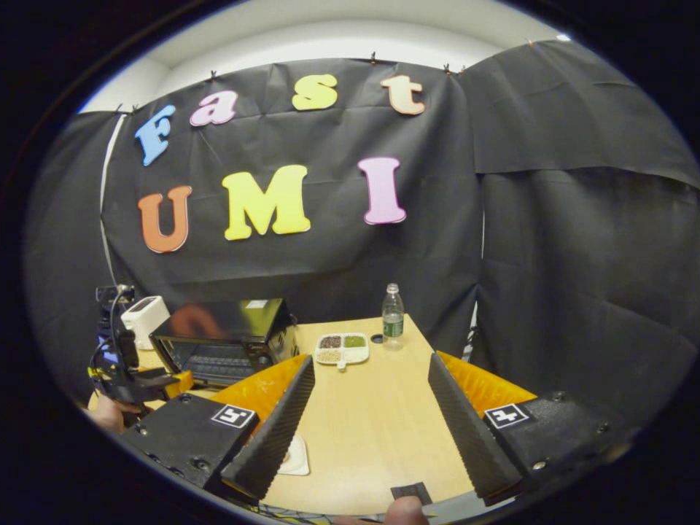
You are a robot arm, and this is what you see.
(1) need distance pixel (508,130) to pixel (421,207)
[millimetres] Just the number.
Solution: 549
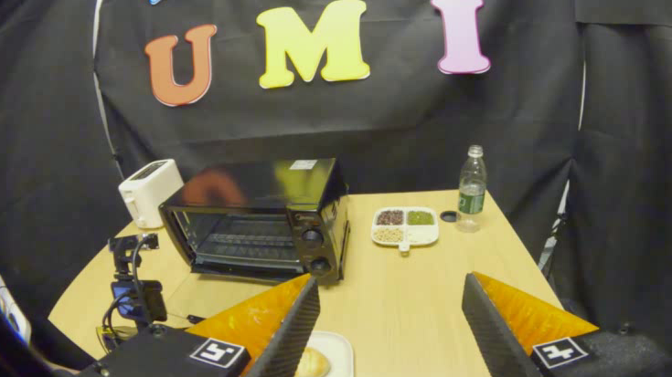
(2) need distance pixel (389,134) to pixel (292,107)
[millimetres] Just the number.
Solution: 333
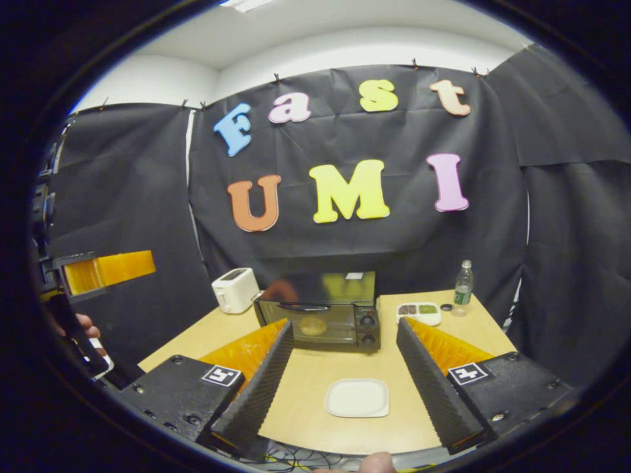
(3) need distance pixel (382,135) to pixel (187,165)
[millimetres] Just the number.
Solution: 1164
